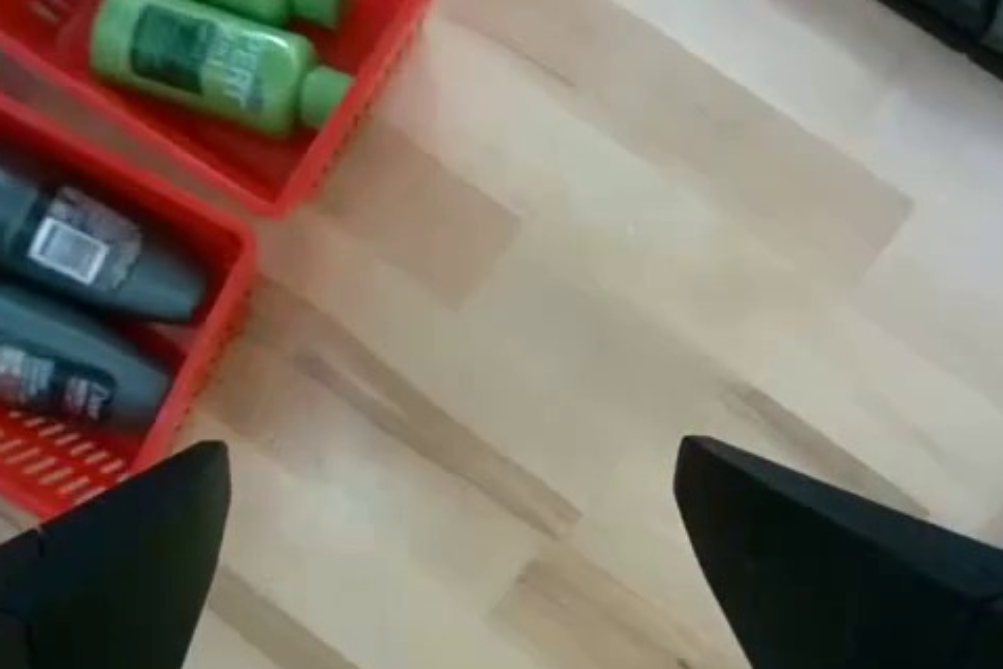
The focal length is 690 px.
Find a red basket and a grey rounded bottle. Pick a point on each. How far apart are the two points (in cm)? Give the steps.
Red basket: at (45, 461), depth ≈ 23.6 cm
Grey rounded bottle: at (26, 224), depth ≈ 23.4 cm
Offset in the image plane ≈ 8.2 cm
Depth offset = 23.6 - 23.4 = 0.2 cm
Total distance = √(offset in the image plane² + depth offset²) = √(8.2² + 0.2²) = 8.2 cm
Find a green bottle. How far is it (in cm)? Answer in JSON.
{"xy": [209, 59], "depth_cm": 24.2}
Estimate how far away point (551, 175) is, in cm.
25.9
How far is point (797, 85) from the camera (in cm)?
25.1
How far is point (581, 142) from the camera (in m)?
0.258
